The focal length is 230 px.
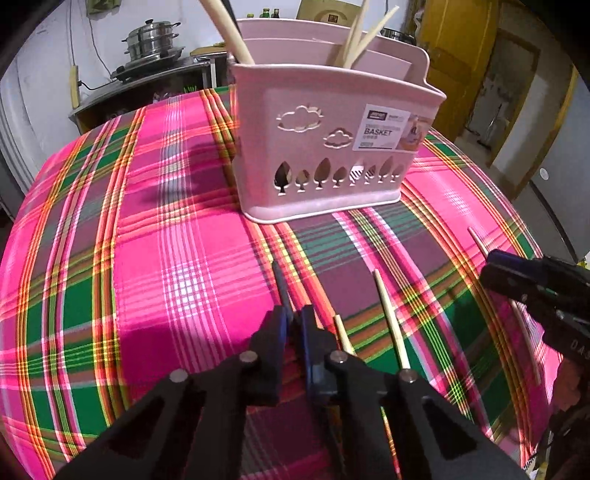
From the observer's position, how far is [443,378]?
0.108m

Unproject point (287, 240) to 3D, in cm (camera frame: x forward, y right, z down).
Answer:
(15.5, -0.3, -0.9)

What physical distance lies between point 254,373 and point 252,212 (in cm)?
11.6

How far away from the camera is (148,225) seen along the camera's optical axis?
0.153 m

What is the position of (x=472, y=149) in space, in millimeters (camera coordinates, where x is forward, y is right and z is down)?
(2137, 2511, -1439)

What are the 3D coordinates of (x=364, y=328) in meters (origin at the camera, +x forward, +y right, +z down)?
(0.125, 0.043, 0.045)

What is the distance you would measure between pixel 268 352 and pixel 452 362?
0.129 metres

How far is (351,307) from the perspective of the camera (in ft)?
0.434

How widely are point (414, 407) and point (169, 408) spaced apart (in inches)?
2.88

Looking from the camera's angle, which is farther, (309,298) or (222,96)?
(222,96)

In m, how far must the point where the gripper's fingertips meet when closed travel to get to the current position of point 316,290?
0.021

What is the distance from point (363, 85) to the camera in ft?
0.300

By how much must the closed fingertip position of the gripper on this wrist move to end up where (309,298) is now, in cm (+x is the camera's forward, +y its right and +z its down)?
(0.3, 1.1, -0.8)

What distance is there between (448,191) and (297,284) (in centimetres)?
21.6

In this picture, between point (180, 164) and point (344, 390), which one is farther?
point (180, 164)

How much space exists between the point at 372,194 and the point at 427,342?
0.123 meters

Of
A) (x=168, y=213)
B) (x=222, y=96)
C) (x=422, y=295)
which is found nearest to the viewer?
(x=422, y=295)

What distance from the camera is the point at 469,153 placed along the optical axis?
2.010 metres

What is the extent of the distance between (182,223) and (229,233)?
38 mm

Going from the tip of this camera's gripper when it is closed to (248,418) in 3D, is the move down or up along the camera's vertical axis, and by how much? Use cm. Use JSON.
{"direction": "down", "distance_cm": 5.1}

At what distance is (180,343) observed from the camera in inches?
4.37

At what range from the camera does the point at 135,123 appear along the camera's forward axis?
0.259 m

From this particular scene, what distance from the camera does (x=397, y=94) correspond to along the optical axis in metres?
0.098

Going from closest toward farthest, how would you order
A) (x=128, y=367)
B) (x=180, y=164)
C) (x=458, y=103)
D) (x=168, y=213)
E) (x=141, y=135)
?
(x=128, y=367) < (x=168, y=213) < (x=180, y=164) < (x=141, y=135) < (x=458, y=103)

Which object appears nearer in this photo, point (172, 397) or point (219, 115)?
point (172, 397)

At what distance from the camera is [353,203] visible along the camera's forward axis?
0.579 ft

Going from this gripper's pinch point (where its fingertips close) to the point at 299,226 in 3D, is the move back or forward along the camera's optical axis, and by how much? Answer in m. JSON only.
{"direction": "forward", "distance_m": 0.032}
